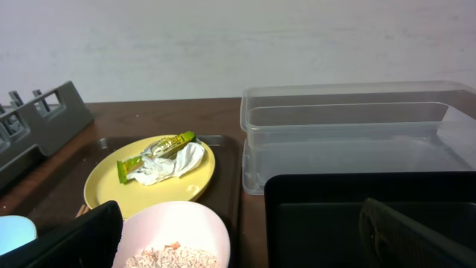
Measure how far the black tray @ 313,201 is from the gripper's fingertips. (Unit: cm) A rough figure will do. 24 cm
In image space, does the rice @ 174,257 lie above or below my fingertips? below
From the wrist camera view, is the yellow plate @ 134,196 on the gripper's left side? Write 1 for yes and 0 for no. 1
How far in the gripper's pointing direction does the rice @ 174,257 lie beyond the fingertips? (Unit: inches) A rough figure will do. 4 in
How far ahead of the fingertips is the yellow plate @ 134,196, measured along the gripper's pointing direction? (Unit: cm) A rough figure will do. 20 cm
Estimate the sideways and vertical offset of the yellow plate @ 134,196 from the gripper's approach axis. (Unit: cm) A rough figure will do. left: 14 cm, down: 15 cm
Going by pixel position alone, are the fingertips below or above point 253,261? above
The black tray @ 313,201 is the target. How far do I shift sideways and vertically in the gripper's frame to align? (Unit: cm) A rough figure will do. right: 10 cm, down: 14 cm
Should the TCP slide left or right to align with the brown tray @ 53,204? left
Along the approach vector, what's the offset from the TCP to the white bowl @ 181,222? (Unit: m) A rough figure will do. 0.13 m
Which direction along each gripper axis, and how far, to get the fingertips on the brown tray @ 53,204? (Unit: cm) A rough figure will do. left: 26 cm, down: 16 cm, forward: 19 cm
